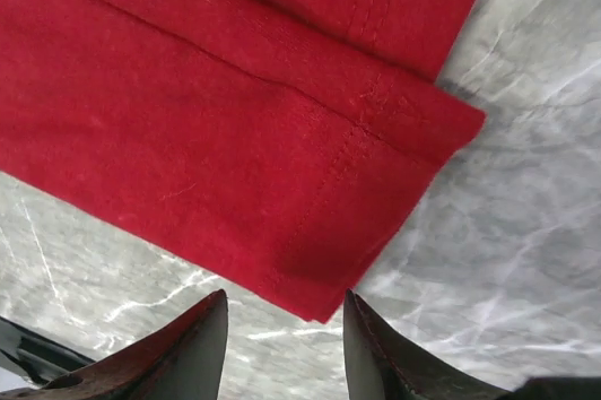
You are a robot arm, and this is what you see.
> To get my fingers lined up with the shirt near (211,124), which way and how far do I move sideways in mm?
22 mm to the left
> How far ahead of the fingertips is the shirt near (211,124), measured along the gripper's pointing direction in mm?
34 mm
